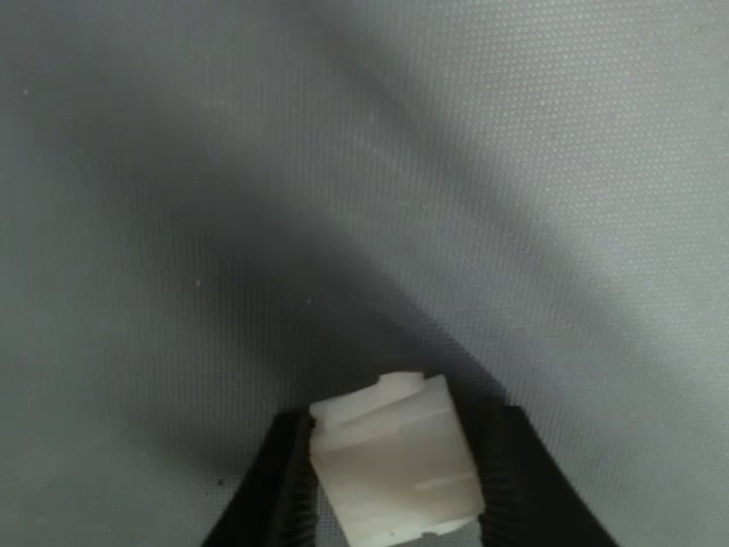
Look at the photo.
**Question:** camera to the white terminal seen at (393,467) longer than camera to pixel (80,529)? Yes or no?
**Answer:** No.

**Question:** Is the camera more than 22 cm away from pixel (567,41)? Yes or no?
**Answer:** No.

